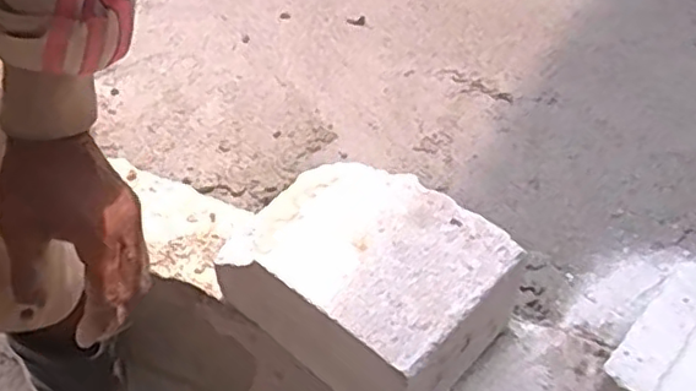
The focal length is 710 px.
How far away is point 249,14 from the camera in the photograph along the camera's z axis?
0.986 metres

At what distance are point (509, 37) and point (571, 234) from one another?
0.356 m

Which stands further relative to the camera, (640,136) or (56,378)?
(640,136)

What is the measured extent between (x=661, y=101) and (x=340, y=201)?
481 mm

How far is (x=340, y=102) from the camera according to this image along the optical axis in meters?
0.837

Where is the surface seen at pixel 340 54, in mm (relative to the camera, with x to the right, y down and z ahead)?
(-11, -181, 914)

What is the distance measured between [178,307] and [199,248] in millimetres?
60

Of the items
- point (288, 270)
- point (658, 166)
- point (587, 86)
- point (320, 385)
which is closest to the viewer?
point (288, 270)

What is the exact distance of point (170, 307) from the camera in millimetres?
669

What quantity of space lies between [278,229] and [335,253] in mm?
49

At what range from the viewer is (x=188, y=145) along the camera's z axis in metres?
0.792

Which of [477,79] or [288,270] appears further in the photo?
[477,79]

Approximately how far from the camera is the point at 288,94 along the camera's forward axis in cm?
84.7

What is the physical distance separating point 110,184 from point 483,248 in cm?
26.3

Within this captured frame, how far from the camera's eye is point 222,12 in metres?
1.001

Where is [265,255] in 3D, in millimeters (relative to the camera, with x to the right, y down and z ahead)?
(-60, 43, 514)

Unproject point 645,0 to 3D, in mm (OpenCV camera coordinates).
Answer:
(412, -271, 1014)

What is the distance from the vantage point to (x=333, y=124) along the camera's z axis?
80.8cm

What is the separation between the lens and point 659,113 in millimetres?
831

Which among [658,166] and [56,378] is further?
[658,166]

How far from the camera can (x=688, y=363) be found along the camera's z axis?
54.4 centimetres

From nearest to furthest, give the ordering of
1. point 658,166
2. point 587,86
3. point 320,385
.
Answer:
point 320,385
point 658,166
point 587,86

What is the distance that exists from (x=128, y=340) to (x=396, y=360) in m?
0.453
